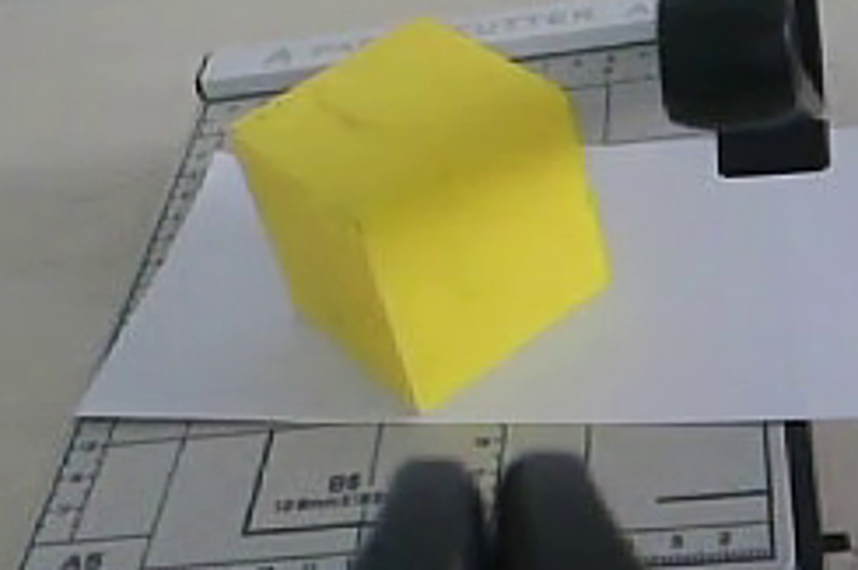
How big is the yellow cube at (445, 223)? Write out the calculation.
True span ≈ 8.3 cm
Opposite edges: (347, 60), (518, 345)
Span in pixels = sqrt((518 - 347)^2 + (345 - 60)^2) = 332 px
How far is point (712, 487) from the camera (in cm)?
37.3
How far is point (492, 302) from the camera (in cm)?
41.3
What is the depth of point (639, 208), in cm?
46.1
